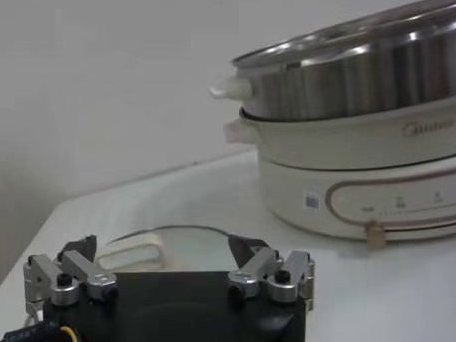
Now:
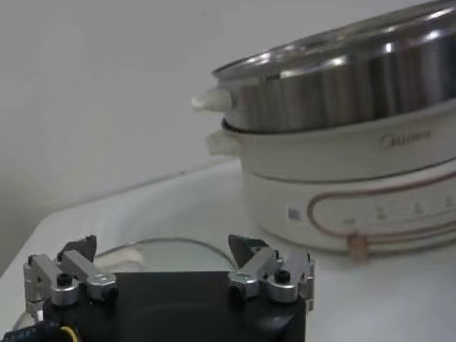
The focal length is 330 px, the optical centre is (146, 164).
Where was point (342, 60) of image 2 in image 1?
[364, 49]
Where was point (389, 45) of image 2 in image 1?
[413, 34]
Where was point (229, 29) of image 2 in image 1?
[246, 19]
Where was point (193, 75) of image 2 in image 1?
[209, 65]
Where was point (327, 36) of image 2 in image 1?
[348, 27]
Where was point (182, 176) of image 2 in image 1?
[195, 166]
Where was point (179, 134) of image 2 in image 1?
[193, 124]
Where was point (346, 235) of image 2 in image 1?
[364, 223]
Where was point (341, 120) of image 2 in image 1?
[362, 108]
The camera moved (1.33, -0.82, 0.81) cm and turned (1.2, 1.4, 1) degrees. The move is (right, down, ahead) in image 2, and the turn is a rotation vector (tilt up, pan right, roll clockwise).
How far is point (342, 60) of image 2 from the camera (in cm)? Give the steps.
Same point in image 1: (364, 49)
Lens distortion: small
Corrected for the turn = (364, 49) rotated by (-1.2, -1.4, -1) degrees = (349, 55)
Disparity in x = 349 - 342 = 7 px, too small to triangulate
Depth ~ 28.4 cm
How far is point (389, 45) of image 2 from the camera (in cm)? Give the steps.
Same point in image 1: (413, 34)
Lens distortion: small
Corrected for the turn = (413, 34) rotated by (-1.2, -1.4, -1) degrees = (396, 40)
Disparity in x = 396 - 389 = 7 px, too small to triangulate
Depth ~ 27.0 cm
